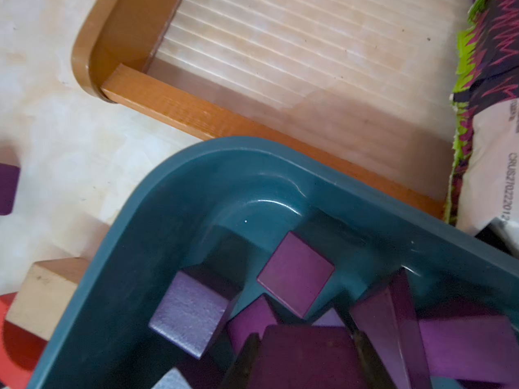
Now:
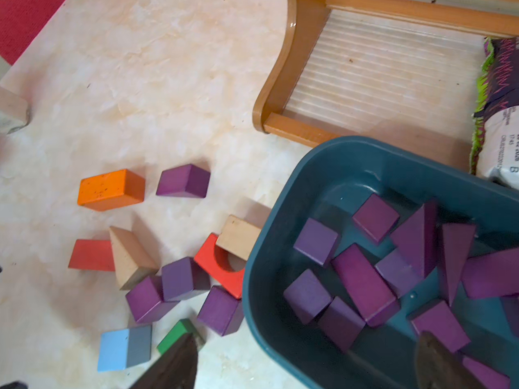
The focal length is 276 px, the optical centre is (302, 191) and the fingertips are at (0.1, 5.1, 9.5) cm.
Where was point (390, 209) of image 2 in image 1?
[318, 262]
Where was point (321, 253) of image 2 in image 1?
[198, 337]
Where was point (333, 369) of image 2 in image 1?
out of view
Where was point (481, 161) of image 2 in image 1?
[468, 192]
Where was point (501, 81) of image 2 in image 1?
[504, 44]
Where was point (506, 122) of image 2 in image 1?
[517, 126]
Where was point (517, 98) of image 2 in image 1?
out of view
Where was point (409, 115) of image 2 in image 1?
[355, 85]
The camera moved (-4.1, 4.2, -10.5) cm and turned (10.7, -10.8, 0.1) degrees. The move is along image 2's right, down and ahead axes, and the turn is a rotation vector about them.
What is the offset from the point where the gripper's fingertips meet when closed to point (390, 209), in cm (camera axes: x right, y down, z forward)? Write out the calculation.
In image 1: (318, 262)
Lens distortion: small
Corrected for the turn = (318, 262) rotated by (-10.7, 10.8, -0.1) degrees = (375, 324)
Disparity in y = 324 - 209 = 115 px
Pixels from centre = 324 - 191 = 133 px
Depth = (focal length * move down - pixels from centre * move ahead) / disparity = (276 * 4.2 - 133 * (-10.5)) / 115 = (1159.2 - (-1396.5)) / 115 = 2555.7 / 115 = 22.2 cm
Right of the camera = (x - centre x) * depth / focal length = (390 - 302) * 22.2 / 276 = 7.1 cm
Down from the camera = (y - centre y) * depth / focal length = (209 - 191) * 22.2 / 276 = 1.4 cm
Offset = (right, down, depth) - fingertips = (7.1, 1.4, 22.2) - (0.1, 5.1, 9.5) = (7.0, -3.7, 12.7) cm
Between the fingers? no
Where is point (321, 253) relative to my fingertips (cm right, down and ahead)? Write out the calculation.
In image 1: (198, 337)
Lens distortion: small
Corrected for the turn = (198, 337) rotated by (-10.7, 10.8, -0.1) degrees = (245, 400)
Disparity in y = 400 - 253 = 147 px
Pixels from centre = 400 - 191 = 209 px
Depth = (focal length * move down - pixels from centre * move ahead) / disparity = (276 * 4.2 - 209 * (-10.5)) / 147 = (1159.2 - (-2194.5)) / 147 = 3353.7 / 147 = 22.8 cm
Right of the camera: about 1.5 cm
Down from the camera: about 4.8 cm
Offset = (right, down, depth) - fingertips = (1.5, 4.8, 22.8) - (0.1, 5.1, 9.5) = (1.4, -0.3, 13.3) cm
Between the fingers? no
